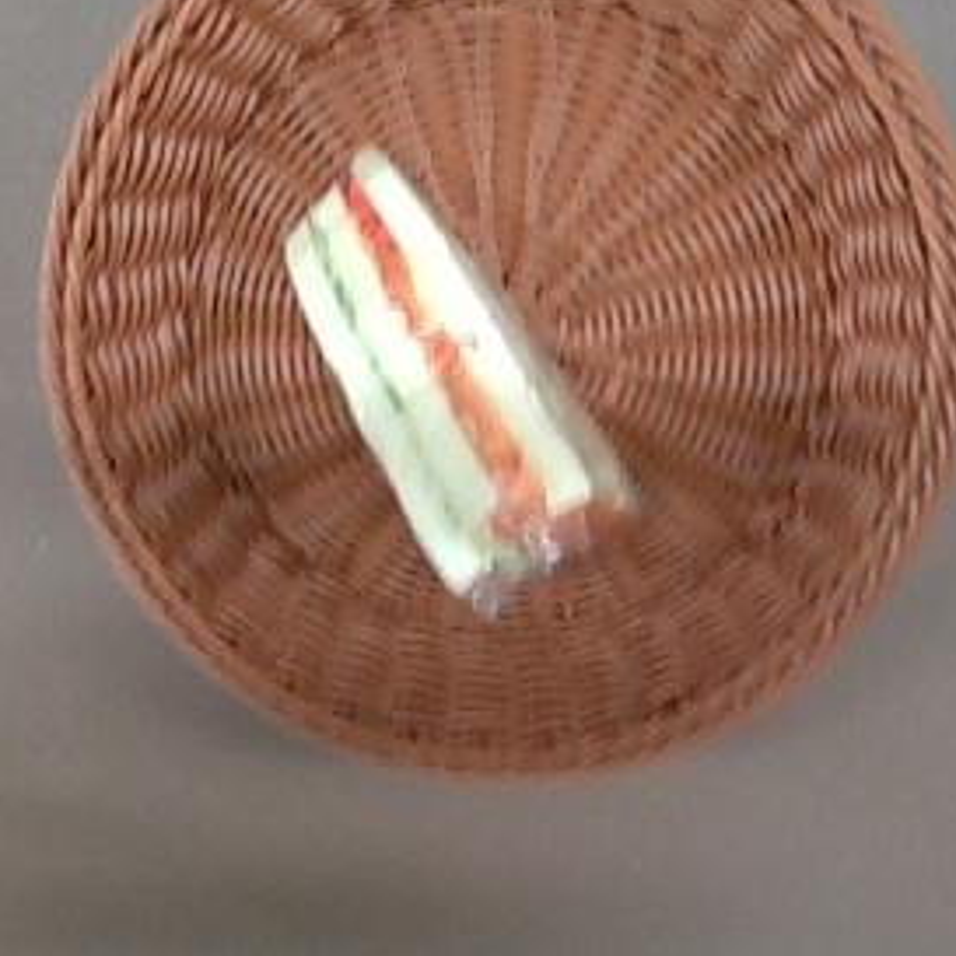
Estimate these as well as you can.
If a claw at its widest opening fit the sandwich with no room to spare, could it pick up the basket seen at column 758, row 183?
no
Does the sandwich need a bigger clear spot on the shelf than the basket seen at column 758, row 183 before the robot sets it down?
no
